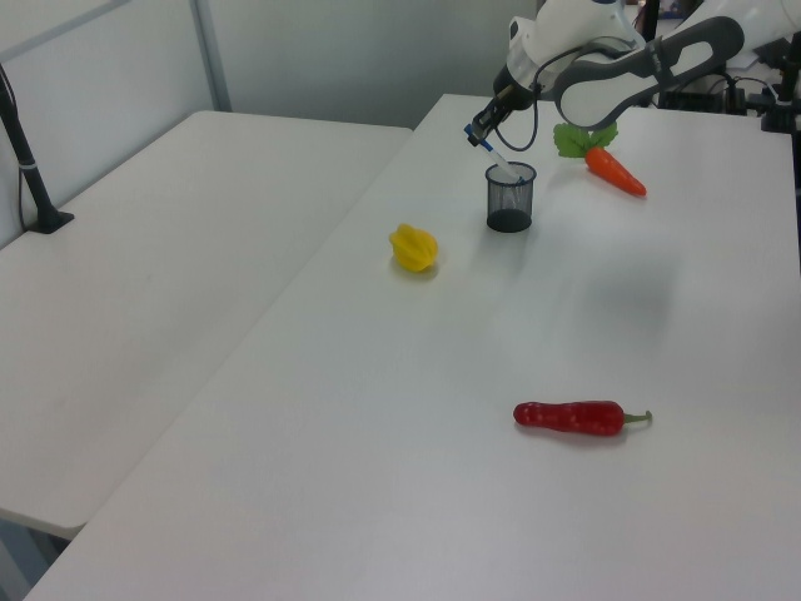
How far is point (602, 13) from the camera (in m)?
1.053
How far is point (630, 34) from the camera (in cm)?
108.3
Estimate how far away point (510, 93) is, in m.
1.209
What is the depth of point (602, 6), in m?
1.046
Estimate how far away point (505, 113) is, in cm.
126.1
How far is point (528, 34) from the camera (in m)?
1.140
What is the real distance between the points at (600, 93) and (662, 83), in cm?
8.1
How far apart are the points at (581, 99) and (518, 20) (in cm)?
23.5
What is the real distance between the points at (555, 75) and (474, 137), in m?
0.208
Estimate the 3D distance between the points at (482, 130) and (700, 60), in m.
0.388
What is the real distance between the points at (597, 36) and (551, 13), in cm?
7.5
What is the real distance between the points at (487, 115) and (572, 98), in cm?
21.8
